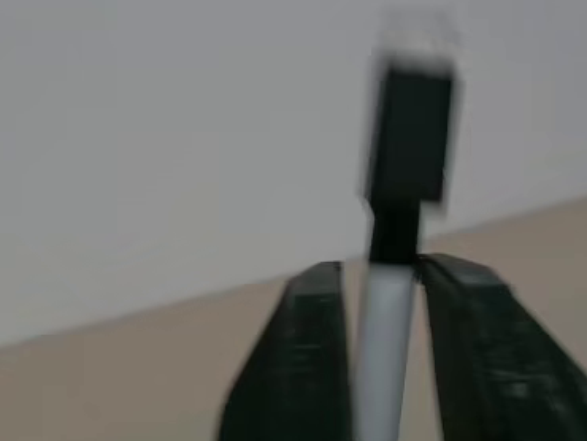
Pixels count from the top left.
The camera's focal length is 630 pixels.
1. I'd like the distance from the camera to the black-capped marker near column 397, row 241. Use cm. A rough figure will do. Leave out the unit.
10
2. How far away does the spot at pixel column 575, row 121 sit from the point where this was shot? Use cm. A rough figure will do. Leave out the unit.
63
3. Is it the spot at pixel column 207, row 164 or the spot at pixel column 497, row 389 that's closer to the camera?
spot at pixel column 497, row 389
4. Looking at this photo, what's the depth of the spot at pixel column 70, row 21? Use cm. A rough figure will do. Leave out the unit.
49
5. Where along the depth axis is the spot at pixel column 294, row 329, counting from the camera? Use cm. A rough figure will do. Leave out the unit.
8
